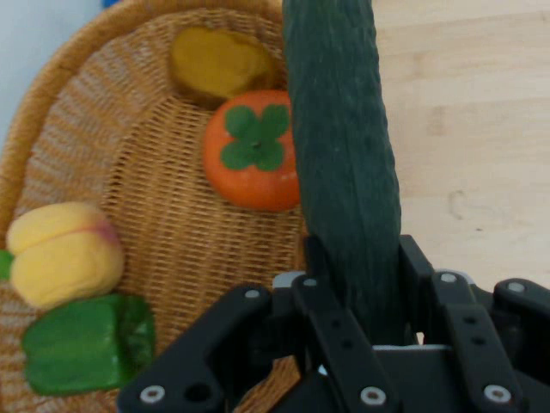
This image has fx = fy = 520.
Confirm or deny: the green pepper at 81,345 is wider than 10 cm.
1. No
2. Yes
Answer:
1
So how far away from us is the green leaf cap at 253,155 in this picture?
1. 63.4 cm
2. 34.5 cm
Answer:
2
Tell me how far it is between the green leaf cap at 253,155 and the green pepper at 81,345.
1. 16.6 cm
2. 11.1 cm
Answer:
1
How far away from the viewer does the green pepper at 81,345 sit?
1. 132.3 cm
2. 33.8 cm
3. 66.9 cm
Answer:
2
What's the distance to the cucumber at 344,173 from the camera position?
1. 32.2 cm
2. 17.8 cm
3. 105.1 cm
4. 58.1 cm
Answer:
2
